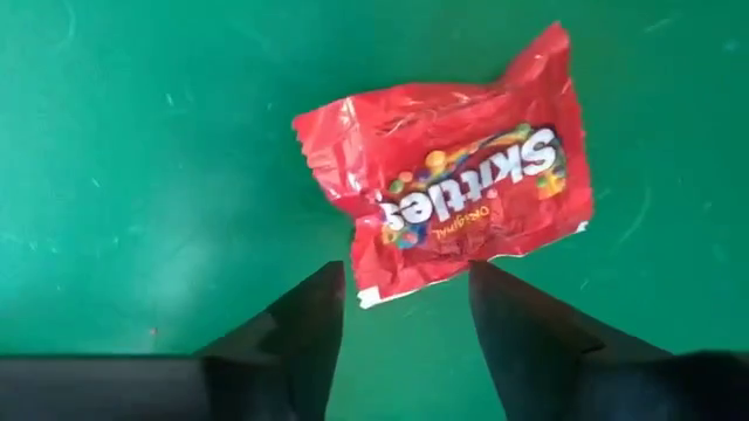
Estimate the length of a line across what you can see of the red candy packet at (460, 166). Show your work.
Actual size: about 8.0 cm
Edge pixels: (340, 209), (580, 125)
Size in the image = sqrt((580 - 340)^2 + (209 - 125)^2) = 254 px
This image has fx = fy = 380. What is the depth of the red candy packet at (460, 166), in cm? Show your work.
Distance from the camera = focal length * actual size / size in the image = 380 * 8.0 / 254 = 12.0 cm
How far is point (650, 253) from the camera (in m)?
0.147
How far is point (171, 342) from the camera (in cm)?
14.8
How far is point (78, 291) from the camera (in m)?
0.134
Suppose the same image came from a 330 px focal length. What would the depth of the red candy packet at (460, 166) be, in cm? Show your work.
Distance from the camera = focal length * actual size / size in the image = 330 * 8.0 / 254 = 10.4 cm
